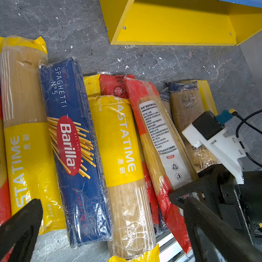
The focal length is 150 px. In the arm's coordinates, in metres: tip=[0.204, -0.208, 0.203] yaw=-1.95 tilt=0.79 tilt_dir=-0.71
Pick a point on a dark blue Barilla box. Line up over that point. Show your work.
Dark blue Barilla box: at (71, 145)
Where the gripper would land: (85, 187)
Gap right in the picture: about -0.022 m
Gap up in the picture: about 0.054 m
Picture right, in the arm's axes = (cos(yaw), sin(yaw)) = (cos(-1.95), sin(-1.95)) = (-0.370, -0.929)
Picture up, in the arm's axes = (-sin(yaw), cos(yaw)) = (0.929, -0.370)
Move = gap right * picture right + gap up * picture up = -0.022 * (-0.370, -0.929) + 0.054 * (0.929, -0.370) = (0.058, 0.000) m
New position = tip + move = (0.204, -0.208) + (0.058, 0.000) = (0.262, -0.208) m
Distance to move = sqrt(0.058^2 + 0.000^2) = 0.058 m
Already lined up (within 0.02 m)? 0.058 >= 0.02, so no
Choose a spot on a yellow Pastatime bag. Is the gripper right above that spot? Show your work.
Yellow Pastatime bag: at (117, 140)
Where the gripper would land: (85, 187)
Gap right in the picture: about 0.054 m
Gap up in the picture: about 0.068 m
Picture right, in the arm's axes = (cos(yaw), sin(yaw)) = (cos(-1.95), sin(-1.95)) = (-0.370, -0.929)
Picture up, in the arm's axes = (-sin(yaw), cos(yaw)) = (0.929, -0.370)
Move = gap right * picture right + gap up * picture up = 0.054 * (-0.370, -0.929) + 0.068 * (0.929, -0.370) = (0.043, -0.075) m
New position = tip + move = (0.204, -0.208) + (0.043, -0.075) = (0.247, -0.283) m
Distance to move = sqrt(0.043^2 + (-0.075)^2) = 0.086 m
Lined up (within 0.02 m)? 0.086 >= 0.02, so no
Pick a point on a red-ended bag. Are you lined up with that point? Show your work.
Red-ended bag: at (158, 135)
Where the gripper would land: (85, 187)
Gap right in the picture: about 0.123 m
Gap up in the picture: about 0.075 m
Picture right, in the arm's axes = (cos(yaw), sin(yaw)) = (cos(-1.95), sin(-1.95)) = (-0.370, -0.929)
Picture up, in the arm's axes = (-sin(yaw), cos(yaw)) = (0.929, -0.370)
Move = gap right * picture right + gap up * picture up = 0.123 * (-0.370, -0.929) + 0.075 * (0.929, -0.370) = (0.024, -0.142) m
New position = tip + move = (0.204, -0.208) + (0.024, -0.142) = (0.228, -0.350) m
Distance to move = sqrt(0.024^2 + (-0.142)^2) = 0.144 m
Lined up (within 0.02 m)? 0.144 >= 0.02, so no
